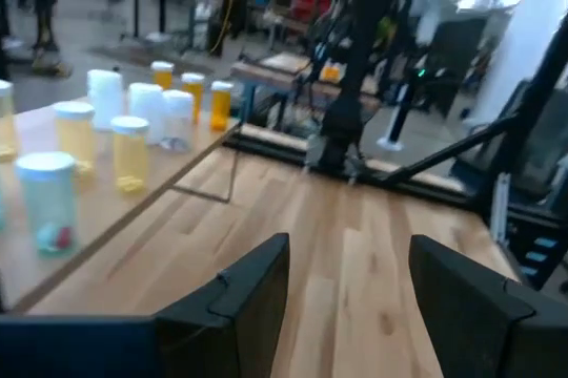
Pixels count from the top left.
Tell me if the cap @ [43, 166] is further right than the fingers.
Answer: no
Would the hand remain short of the bottle @ [129, 126] following a 40 centimetres forward move along its axis?
Answer: no
What's the forward offset of the cap @ [43, 166] from the fingertips along the tool axis? (in cm) A rough figure will do. Say it as you would aloud.
Answer: ten centimetres
left/right + up/down from the gripper's centerline to the bottle @ [129, 126]
(in cm) A rough figure will do. Say it as you would aloud.
Answer: sixteen centimetres to the left and one centimetre up
